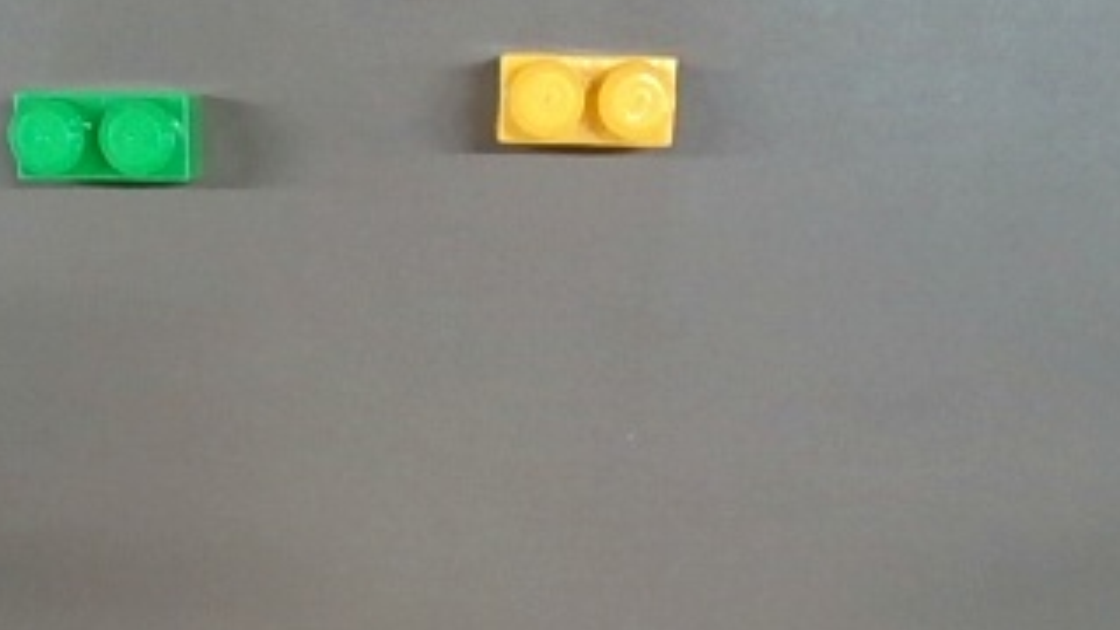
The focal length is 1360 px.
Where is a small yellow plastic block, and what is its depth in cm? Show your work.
Position in the image: (568, 99)
Edges: (502, 97), (673, 104)
Size in pixels = sqrt((673 - 502)^2 + (104 - 97)^2) = 171 px
Actual size: about 6.0 cm
Depth = focal length * actual size / size in pixels = 1360 * 6.0 / 171 = 47.7 cm
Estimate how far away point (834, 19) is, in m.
0.506
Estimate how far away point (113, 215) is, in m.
0.530
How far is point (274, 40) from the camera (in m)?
0.511
